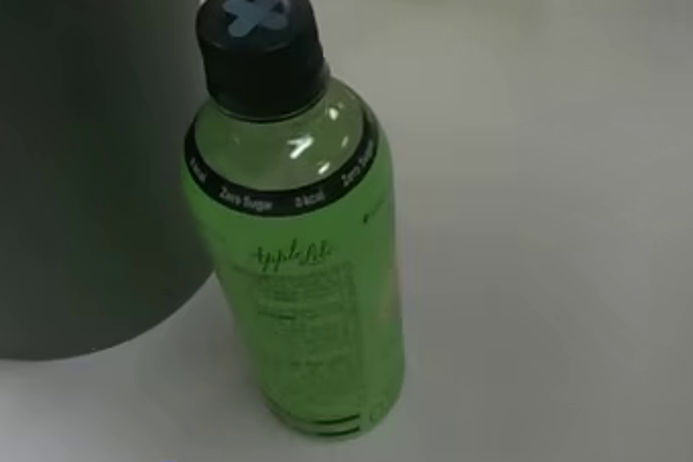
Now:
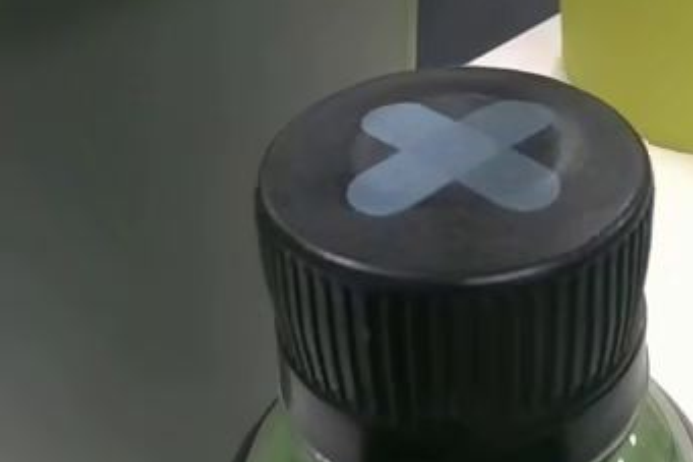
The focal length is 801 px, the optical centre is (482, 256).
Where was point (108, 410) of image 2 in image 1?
[58, 170]
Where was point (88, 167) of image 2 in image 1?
[41, 0]
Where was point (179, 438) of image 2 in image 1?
[101, 191]
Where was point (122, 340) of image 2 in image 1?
[64, 115]
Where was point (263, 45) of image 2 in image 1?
out of view
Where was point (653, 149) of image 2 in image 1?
out of view
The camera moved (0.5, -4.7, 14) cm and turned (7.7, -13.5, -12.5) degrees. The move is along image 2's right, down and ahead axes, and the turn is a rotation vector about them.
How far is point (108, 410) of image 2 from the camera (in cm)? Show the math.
In image 1: (58, 170)
Lens distortion: small
With the camera's turn undone = (58, 170) rotated by (-7.7, 13.5, 12.5) degrees = (293, 219)
Disparity in y = 219 - 410 = -191 px
Pixels from centre = 219 - 256 = -37 px
Depth = (focal length · move down - pixels from centre · move ahead) / disparity = (801 · (-4.7) - (-37) · 14) / (-191) = (-3764.7 - (-518)) / (-191) = -3246.7 / (-191) = 17.0 cm
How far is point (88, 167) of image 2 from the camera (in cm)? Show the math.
In image 1: (41, 0)
Lens distortion: small
With the camera's turn undone = (41, 0) rotated by (-7.7, 13.5, 12.5) degrees = (317, 71)
Disparity in x = 317 - 88 = 229 px
Pixels from centre = 317 - 482 = -165 px
Depth = (focal length · move right - pixels from centre · move ahead) / disparity = (801 · 0.5 - (-165) · 14) / 229 = (400.5 - (-2310)) / 229 = 2710.5 / 229 = 11.8 cm
